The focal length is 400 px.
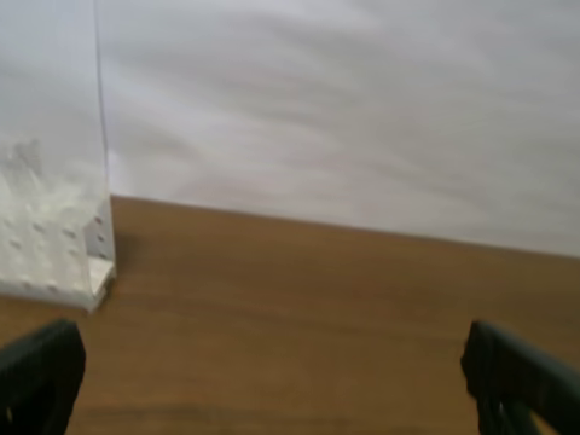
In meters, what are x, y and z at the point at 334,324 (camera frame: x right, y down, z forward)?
(0.040, 0.098, 0.365)

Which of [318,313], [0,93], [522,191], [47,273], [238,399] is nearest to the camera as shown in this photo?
[238,399]

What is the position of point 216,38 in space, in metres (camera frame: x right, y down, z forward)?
(-0.073, -0.178, 0.391)

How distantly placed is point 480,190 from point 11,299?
0.51 metres

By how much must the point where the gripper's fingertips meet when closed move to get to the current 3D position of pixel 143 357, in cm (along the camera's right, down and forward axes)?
(-10.9, 7.6, 19.9)

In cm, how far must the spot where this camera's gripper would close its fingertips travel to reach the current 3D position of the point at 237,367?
22.7

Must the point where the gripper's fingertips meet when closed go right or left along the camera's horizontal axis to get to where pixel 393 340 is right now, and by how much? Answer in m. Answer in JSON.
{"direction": "right", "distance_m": 0.097}

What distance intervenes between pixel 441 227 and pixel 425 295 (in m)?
0.13

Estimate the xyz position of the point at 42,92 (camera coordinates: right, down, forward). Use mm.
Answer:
(-266, -134, 412)

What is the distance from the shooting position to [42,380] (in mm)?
81

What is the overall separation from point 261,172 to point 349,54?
15.8 cm

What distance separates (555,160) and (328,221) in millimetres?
271

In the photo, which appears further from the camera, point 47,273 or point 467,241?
point 467,241

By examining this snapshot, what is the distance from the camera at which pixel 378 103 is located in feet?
1.41

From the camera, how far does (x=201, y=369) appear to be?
298 mm

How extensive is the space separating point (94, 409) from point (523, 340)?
383mm

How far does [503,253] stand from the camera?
1.728 ft

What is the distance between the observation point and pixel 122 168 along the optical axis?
0.46m

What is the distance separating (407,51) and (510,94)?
0.406 ft

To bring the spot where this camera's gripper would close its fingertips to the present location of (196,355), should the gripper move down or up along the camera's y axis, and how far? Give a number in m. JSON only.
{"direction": "down", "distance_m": 0.078}

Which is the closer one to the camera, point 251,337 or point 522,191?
point 251,337

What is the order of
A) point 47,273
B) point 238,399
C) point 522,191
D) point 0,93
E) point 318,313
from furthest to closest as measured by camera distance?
point 522,191, point 0,93, point 318,313, point 47,273, point 238,399

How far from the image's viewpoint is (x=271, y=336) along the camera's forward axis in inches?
13.34

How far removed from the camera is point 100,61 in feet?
1.31

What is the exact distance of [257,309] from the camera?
362mm

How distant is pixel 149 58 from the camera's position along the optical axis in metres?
0.40

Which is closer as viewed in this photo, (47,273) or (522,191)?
(47,273)
